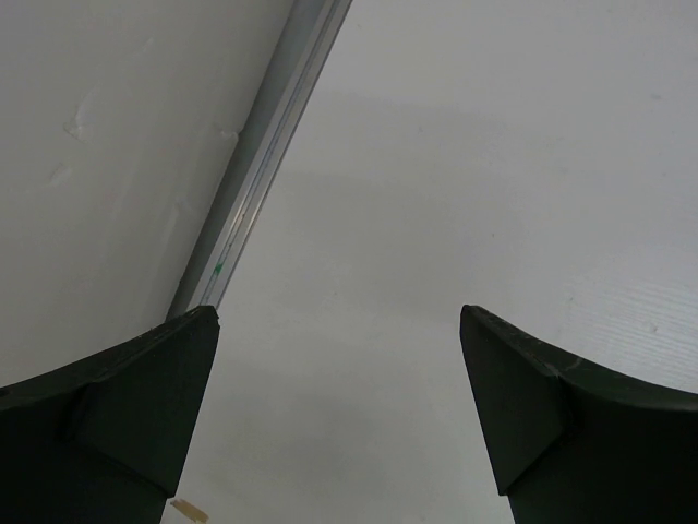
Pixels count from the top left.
<question>Which is farther away in this picture, pixel (43, 401) or pixel (484, 405)?
a) pixel (484, 405)
b) pixel (43, 401)</question>
<answer>a) pixel (484, 405)</answer>
<question>Depth estimate for pixel (395, 412), please.
a) 38.7cm
b) 54.9cm
c) 27.2cm</question>
<answer>c) 27.2cm</answer>
<question>How far from the camera would you say pixel (665, 396) is?
a) 14.5cm
b) 6.8cm
c) 1.5cm
d) 3.2cm</question>
<answer>b) 6.8cm</answer>
